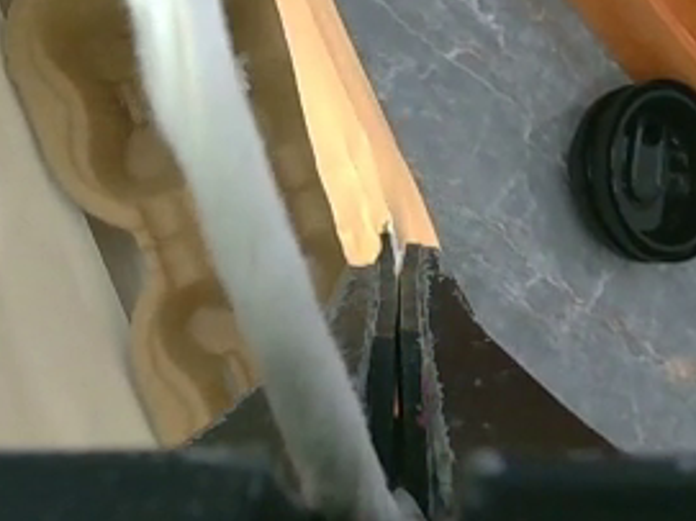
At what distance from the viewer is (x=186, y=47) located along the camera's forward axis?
0.057 m

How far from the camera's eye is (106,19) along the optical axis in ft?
1.058

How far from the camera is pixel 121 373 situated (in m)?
0.326

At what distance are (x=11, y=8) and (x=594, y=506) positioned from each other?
0.319 metres

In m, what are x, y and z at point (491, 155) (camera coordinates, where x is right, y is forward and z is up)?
(0.070, 0.483, 0.051)

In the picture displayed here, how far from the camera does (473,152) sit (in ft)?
1.572

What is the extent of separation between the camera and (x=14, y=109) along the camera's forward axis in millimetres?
322

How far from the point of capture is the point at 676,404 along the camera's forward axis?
50.8 centimetres

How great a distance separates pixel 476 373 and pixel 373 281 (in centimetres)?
3.2

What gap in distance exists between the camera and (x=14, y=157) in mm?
315

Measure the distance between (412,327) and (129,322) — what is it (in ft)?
0.798

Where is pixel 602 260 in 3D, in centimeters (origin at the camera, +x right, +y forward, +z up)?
(12.7, 50.0, 0.0)

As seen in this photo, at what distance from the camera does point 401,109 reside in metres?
0.466

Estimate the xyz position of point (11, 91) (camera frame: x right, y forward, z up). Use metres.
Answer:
(-0.107, 0.323, 0.054)

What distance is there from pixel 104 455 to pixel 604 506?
17 millimetres

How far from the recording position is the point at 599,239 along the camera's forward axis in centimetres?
50.1
